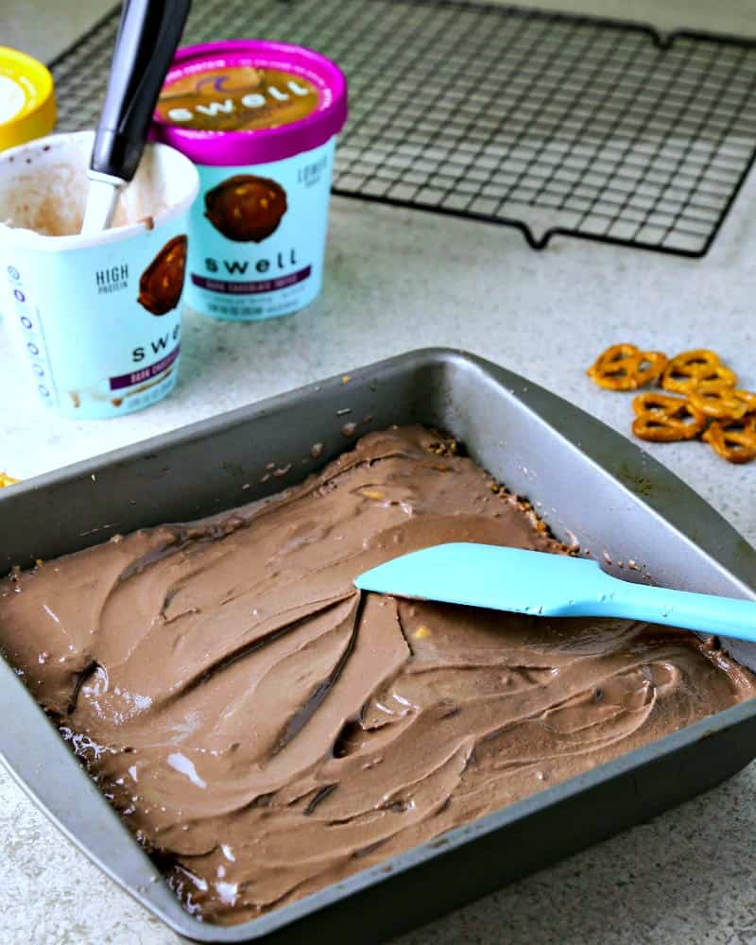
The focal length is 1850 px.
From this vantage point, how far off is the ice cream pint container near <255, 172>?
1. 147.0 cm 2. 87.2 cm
2.
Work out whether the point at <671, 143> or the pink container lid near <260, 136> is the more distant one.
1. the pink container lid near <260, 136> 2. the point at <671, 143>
2.
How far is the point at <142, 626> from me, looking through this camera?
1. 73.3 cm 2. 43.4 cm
1.
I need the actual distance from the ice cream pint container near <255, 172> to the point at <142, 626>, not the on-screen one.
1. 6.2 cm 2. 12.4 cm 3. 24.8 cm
3.
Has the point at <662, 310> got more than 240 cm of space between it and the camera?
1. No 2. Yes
1.
